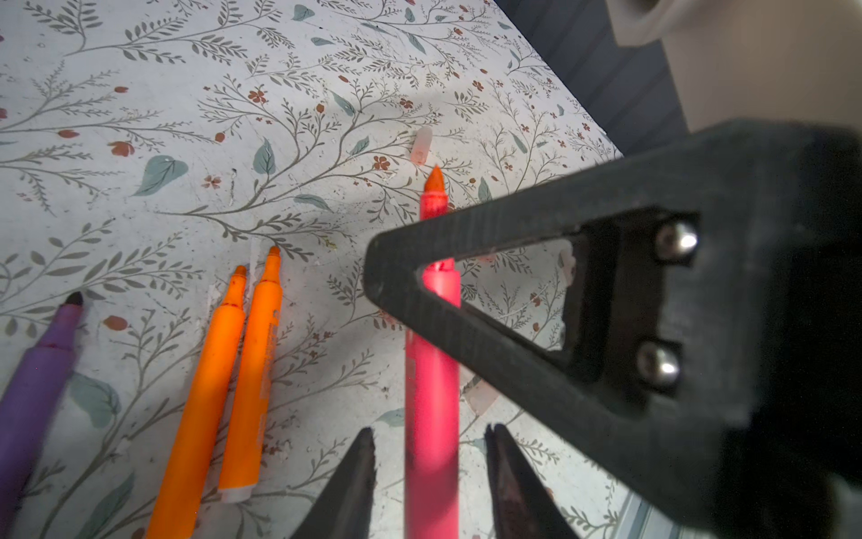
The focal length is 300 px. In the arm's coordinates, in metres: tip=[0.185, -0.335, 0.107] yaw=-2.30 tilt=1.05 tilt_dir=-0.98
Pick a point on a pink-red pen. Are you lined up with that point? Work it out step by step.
Pink-red pen: pixel (431, 373)
Where the gripper would land if lowered vertically: (429, 444)
Gap right in the picture ≈ -0.007 m
Gap up in the picture ≈ 0.015 m
Picture right, in the arm's axes = (cos(yaw), sin(yaw)) = (cos(-2.30), sin(-2.30)) = (-0.666, -0.746)
Picture up, in the arm's axes = (-sin(yaw), cos(yaw)) = (0.746, -0.666)
Move = gap right × picture right + gap up × picture up = -0.007 × (-0.666, -0.746) + 0.015 × (0.746, -0.666) = (0.016, -0.005) m
Target = tip + move = (0.185, -0.335) + (0.016, -0.005) = (0.201, -0.340) m
Distance to move = √(0.016² + (-0.005)²) = 0.017 m
Lined up (within 0.02 m)? 0.017 < 0.02, so yes
